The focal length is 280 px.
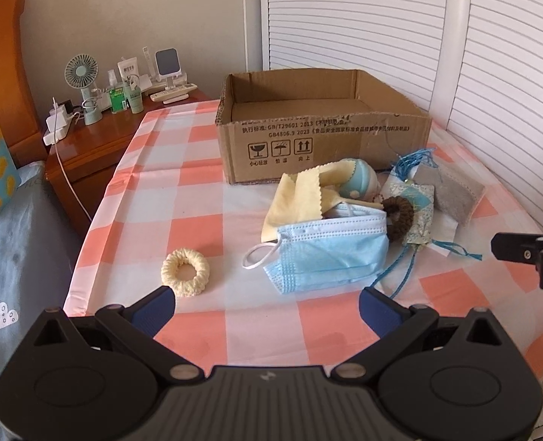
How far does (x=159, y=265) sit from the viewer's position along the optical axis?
0.242m

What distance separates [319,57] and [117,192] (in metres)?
0.729

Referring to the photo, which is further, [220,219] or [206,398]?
[220,219]

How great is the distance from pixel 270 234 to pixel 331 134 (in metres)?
0.129

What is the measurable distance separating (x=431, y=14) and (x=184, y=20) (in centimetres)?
80.3

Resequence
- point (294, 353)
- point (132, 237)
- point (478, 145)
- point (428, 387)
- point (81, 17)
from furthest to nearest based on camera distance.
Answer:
1. point (81, 17)
2. point (478, 145)
3. point (132, 237)
4. point (294, 353)
5. point (428, 387)

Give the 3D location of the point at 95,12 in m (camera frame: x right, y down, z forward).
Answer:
(-0.570, -0.681, 0.594)

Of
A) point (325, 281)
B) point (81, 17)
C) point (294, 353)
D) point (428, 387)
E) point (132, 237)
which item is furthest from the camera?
point (81, 17)

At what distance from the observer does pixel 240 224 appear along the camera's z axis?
0.915 ft

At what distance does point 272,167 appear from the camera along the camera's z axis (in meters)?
0.310

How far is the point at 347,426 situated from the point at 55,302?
545 millimetres

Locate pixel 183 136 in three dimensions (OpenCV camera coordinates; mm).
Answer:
(-139, -133, 422)

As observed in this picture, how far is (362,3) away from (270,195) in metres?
0.609

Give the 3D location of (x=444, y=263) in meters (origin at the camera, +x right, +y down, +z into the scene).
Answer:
(0.164, 0.041, 0.230)

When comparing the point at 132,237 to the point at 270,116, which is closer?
the point at 132,237

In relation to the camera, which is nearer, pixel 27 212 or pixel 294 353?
pixel 294 353

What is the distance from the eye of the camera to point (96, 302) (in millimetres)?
208

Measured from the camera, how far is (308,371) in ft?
0.188

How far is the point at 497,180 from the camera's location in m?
0.326

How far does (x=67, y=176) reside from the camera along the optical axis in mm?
528

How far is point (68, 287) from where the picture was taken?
465 mm

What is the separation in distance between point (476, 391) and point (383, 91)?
456mm

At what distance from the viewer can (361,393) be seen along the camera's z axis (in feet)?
0.161
